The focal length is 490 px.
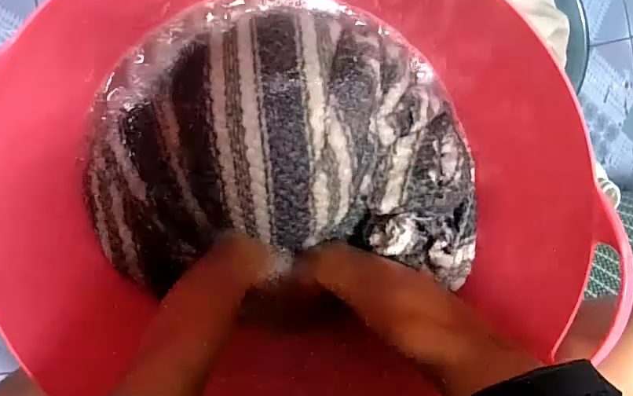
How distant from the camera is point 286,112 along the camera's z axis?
406mm

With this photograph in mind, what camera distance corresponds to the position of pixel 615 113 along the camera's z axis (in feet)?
2.273

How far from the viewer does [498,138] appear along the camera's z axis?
462mm

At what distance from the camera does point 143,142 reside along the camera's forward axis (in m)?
0.422

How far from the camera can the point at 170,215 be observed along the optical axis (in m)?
0.442
